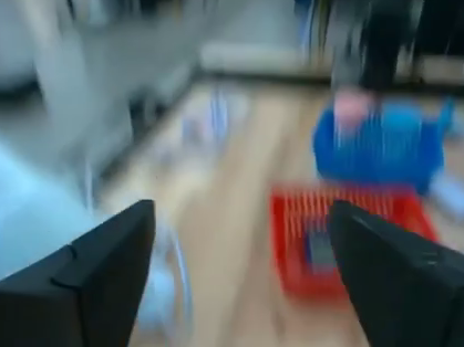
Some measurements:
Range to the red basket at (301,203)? 15.6 inches.
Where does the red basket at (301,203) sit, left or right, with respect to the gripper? Right.
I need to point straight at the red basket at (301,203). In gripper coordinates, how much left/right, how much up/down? Right: 3.4 inches, then down: 5.3 inches.
